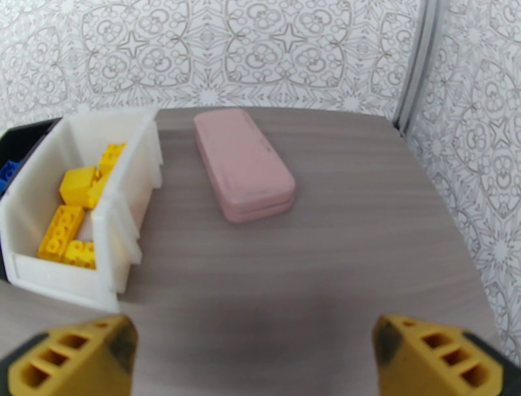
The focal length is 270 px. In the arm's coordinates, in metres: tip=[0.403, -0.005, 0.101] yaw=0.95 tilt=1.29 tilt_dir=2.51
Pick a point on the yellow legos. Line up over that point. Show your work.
Yellow legos: at (68, 218)
Where the gripper would land: (259, 374)
Gap right in the image ~ -0.184 m
Gap up in the image ~ 0.112 m
Image right, in the arm's axes = (cos(yaw), sin(yaw)) = (cos(0.95), sin(0.95)) = (0.582, 0.813)
Image up, in the arm's axes = (-sin(yaw), cos(yaw)) = (-0.813, 0.582)
Move = gap right * image right + gap up * image up = -0.184 * (0.582, 0.813) + 0.112 * (-0.813, 0.582) = (-0.198, -0.084) m
Target = tip + move = (0.403, -0.005) + (-0.198, -0.084) = (0.205, -0.089) m
Length of the move = sqrt((-0.198)**2 + (-0.084)**2) = 0.215 m
Lined up before the move (within 0.02 m)? 0.215 >= 0.02, so no
